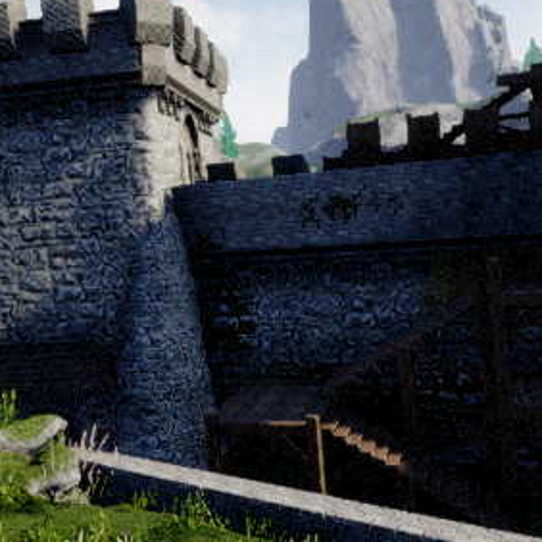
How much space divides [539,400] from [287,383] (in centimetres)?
778

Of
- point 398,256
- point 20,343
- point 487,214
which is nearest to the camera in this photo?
point 487,214

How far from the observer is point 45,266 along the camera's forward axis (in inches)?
863

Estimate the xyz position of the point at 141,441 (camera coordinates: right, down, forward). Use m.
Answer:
(-4.40, 5.62, 21.43)

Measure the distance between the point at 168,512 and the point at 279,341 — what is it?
11.8 metres

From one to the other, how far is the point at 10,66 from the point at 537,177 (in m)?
17.9

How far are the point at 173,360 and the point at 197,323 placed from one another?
174 centimetres

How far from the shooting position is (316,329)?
22.3 meters

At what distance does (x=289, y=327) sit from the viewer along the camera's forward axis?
22.5 metres

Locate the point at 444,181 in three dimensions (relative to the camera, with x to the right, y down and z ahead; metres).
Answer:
(5.65, -3.01, 19.79)

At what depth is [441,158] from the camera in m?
20.6

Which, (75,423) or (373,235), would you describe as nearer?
(373,235)

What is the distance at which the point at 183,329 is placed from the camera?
21.3 meters

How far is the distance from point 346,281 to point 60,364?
10.4 metres

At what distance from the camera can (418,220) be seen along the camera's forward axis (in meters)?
20.2

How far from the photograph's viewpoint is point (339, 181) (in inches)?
818

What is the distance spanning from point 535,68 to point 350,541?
16.7m

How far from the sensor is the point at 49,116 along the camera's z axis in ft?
69.6

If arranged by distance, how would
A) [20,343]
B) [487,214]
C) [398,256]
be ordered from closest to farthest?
[487,214] < [398,256] < [20,343]

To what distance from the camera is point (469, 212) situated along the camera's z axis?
19714 mm

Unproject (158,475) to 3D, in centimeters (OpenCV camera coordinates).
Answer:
(-200, 355, 1128)

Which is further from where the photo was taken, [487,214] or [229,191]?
[229,191]
